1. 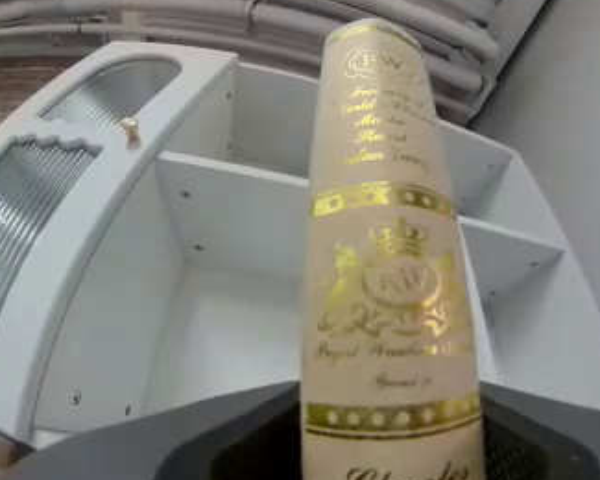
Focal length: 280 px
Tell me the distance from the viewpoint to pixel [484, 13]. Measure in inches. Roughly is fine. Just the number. 40
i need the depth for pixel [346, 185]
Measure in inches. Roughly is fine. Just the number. 3
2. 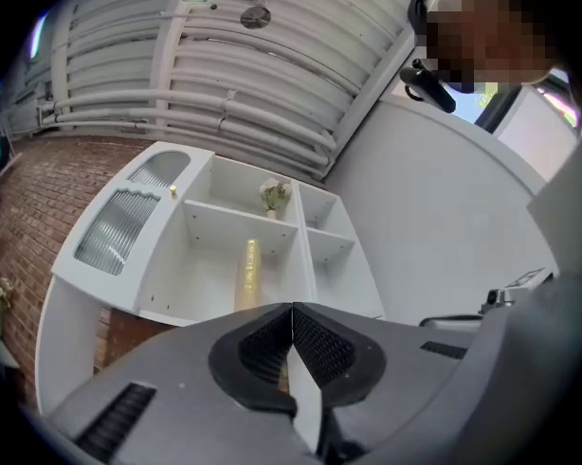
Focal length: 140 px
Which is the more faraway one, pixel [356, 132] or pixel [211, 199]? pixel [356, 132]
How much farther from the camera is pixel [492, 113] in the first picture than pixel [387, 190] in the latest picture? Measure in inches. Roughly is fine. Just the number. 10
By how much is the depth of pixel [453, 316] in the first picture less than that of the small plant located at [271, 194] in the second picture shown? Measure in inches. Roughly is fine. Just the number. 23
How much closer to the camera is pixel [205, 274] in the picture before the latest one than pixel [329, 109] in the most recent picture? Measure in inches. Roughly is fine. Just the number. 28
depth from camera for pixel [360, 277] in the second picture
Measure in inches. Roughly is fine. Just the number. 22
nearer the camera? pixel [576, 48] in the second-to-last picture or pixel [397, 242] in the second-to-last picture pixel [397, 242] in the second-to-last picture
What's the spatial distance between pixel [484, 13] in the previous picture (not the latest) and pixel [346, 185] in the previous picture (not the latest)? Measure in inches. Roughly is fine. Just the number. 70
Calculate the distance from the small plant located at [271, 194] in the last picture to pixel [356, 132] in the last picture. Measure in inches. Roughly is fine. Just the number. 54
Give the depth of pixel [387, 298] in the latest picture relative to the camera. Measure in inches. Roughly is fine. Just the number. 28
